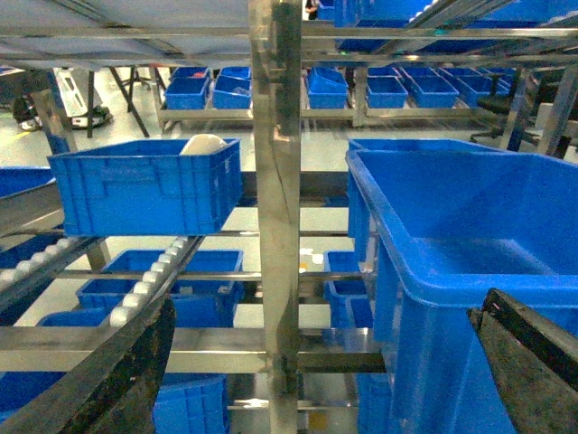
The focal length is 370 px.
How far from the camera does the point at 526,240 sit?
2.178ft

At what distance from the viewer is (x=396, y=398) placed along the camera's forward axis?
12.29 inches

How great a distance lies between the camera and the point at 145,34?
46.9 centimetres

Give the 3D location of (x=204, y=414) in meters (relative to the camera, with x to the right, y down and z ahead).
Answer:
(-0.182, 0.363, 0.697)

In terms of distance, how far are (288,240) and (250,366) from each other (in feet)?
0.60

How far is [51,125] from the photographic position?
952mm

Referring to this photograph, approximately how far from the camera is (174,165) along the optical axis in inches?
26.80

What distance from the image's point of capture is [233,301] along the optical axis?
3.880 ft

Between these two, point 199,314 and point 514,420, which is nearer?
point 514,420

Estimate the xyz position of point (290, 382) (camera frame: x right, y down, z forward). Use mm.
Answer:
(-11, 194, 451)

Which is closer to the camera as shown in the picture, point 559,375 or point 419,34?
point 559,375

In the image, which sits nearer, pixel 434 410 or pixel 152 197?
pixel 434 410

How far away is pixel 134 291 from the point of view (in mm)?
541

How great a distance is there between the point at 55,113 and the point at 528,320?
1.14 meters

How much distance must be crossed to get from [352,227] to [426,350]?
1.319 ft

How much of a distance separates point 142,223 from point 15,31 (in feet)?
1.17

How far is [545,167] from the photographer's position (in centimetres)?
62.2

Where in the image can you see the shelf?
(278, 180)
